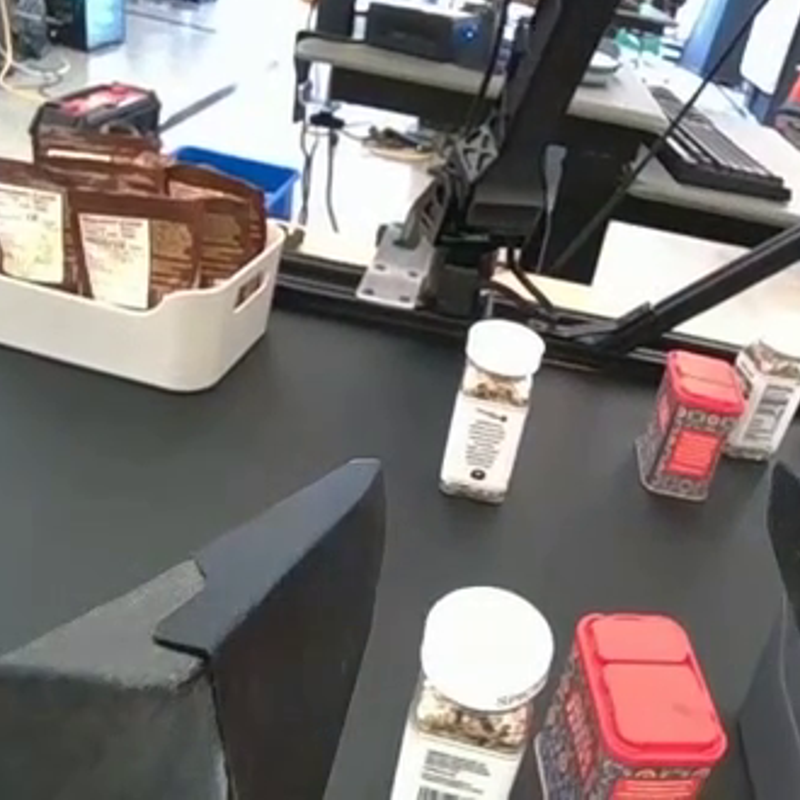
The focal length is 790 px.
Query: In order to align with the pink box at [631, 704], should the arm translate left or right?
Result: Right
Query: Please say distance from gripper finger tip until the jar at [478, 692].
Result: 0.173 m
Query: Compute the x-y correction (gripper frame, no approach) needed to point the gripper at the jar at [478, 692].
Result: Left by 0.019 m / down by 0.132 m
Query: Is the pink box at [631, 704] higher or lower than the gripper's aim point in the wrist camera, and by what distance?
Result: Down by 0.159 m
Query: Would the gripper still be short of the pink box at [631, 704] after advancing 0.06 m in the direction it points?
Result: Yes
